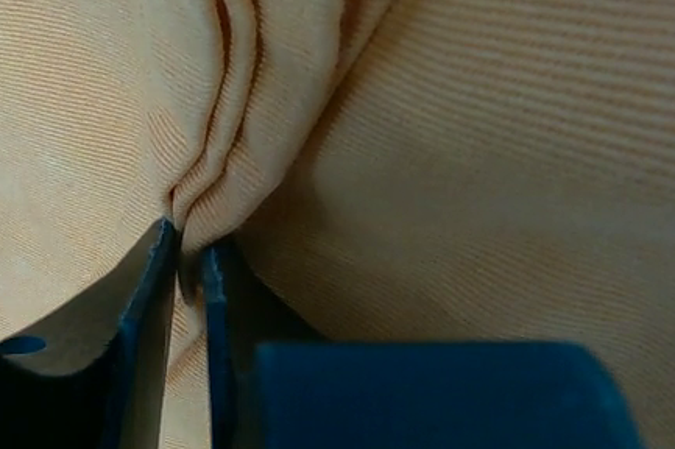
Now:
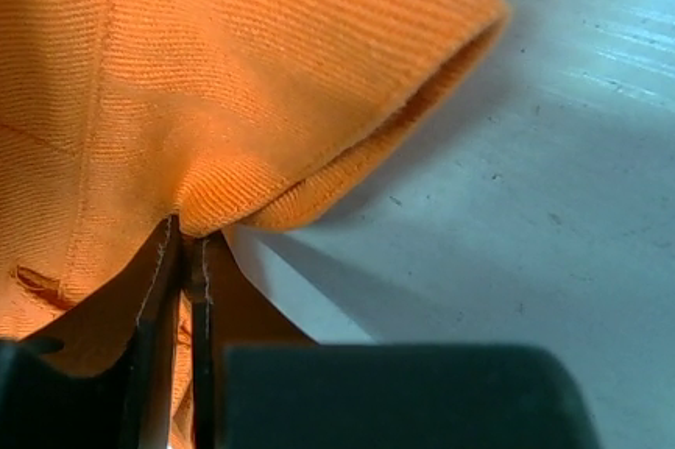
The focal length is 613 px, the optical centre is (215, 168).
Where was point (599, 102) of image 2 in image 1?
out of view
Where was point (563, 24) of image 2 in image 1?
out of view
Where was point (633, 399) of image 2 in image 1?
out of view
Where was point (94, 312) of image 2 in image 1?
on the gripper
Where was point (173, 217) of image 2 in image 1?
moved
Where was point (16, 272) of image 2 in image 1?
out of view
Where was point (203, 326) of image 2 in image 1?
on the gripper
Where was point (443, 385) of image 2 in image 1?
on the gripper
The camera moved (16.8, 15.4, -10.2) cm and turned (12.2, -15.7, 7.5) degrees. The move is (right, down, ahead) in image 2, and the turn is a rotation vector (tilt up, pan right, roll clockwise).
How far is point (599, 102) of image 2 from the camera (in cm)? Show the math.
Match in image 1: out of view, so can't triangulate
Depth ≈ 8.6 cm
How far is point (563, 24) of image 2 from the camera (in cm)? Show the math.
Match in image 1: out of view, so can't triangulate
Depth ≈ 8.6 cm
